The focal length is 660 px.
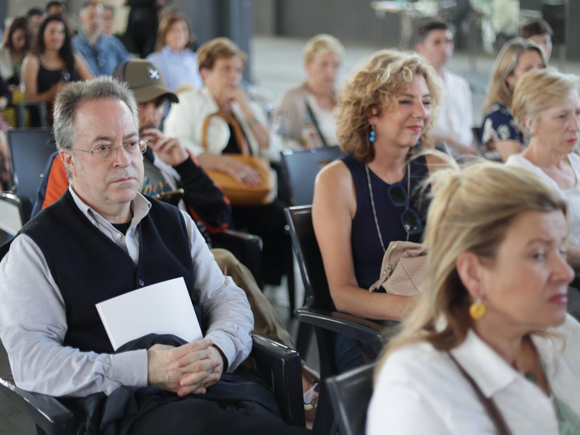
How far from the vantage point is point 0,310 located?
159 cm

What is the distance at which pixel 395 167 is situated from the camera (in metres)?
2.34

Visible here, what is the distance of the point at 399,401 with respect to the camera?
100cm

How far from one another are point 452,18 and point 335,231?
5.48 m

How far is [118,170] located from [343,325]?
2.55 feet

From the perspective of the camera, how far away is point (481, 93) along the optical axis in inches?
277

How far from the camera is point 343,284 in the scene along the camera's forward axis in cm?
210

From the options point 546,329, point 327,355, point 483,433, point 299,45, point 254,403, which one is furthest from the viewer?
point 299,45

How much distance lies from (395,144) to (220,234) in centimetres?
96

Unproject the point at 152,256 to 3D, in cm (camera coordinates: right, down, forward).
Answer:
(-37, 10, 175)

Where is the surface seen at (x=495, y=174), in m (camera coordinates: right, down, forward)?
(0.35, -0.07, 1.11)

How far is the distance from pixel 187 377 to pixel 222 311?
29 centimetres

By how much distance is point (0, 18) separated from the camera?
34.1 feet

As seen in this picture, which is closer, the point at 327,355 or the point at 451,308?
the point at 451,308

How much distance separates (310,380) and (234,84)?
1.98 m

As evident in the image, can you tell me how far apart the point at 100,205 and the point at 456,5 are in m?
6.01

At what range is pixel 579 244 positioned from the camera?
8.01 feet

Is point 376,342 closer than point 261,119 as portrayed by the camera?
Yes

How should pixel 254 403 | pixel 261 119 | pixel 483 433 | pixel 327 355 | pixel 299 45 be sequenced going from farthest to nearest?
pixel 299 45, pixel 261 119, pixel 327 355, pixel 254 403, pixel 483 433

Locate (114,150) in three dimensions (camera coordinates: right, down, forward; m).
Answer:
(-0.47, -0.18, 1.76)

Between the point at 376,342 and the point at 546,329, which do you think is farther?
the point at 376,342

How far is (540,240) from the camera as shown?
1.07m

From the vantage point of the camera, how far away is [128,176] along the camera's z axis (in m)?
1.76
